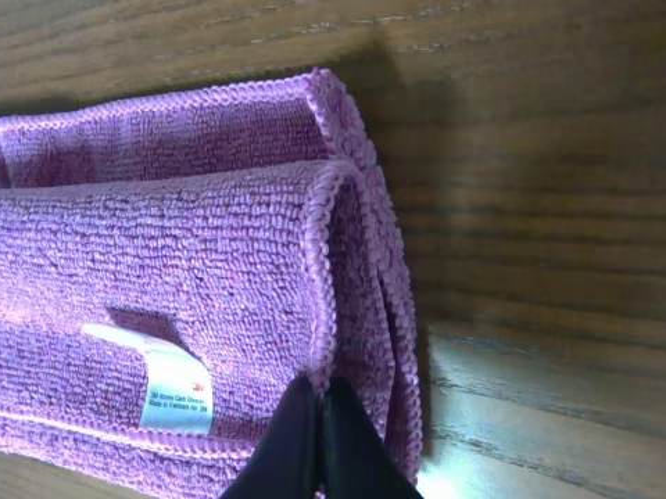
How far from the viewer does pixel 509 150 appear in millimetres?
99

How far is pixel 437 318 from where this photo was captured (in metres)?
0.110

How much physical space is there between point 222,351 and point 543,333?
75 millimetres

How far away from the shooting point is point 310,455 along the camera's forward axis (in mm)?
66

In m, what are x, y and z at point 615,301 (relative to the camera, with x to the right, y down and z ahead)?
(0.059, 0.011, 0.096)

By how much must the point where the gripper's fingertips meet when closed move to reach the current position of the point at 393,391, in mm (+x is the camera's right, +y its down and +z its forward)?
(19, 0, 14)

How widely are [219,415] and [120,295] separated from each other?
4.1 centimetres

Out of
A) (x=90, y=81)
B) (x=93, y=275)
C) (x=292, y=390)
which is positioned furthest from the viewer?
(x=90, y=81)

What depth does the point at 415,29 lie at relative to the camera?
10.2cm

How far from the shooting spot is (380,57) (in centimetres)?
10.6

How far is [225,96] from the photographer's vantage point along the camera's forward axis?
0.118 meters

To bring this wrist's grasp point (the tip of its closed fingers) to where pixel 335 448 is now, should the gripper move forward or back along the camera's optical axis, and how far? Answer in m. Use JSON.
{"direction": "back", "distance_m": 0.029}

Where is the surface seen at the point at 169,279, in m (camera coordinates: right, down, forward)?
(-0.038, 0.007, 0.104)

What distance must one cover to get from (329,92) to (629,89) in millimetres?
61

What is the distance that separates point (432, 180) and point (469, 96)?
2.0 centimetres

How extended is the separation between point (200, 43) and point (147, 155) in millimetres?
35

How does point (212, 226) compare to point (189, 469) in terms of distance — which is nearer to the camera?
point (212, 226)

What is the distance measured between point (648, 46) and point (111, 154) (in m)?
0.136

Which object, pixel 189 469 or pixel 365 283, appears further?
pixel 189 469

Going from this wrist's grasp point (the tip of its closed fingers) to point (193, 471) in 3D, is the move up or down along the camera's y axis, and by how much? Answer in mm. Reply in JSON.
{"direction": "down", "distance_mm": 29}

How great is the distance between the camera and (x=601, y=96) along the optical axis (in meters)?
0.091

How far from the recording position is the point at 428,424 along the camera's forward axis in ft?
0.378

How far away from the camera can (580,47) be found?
0.091 meters

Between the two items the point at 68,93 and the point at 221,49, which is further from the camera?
the point at 68,93

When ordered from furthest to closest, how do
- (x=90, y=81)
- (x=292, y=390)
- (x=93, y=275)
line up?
(x=90, y=81) → (x=93, y=275) → (x=292, y=390)

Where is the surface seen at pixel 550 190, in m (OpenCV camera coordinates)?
(0.046, -0.013, 0.097)

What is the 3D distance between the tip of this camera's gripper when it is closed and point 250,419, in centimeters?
2.8
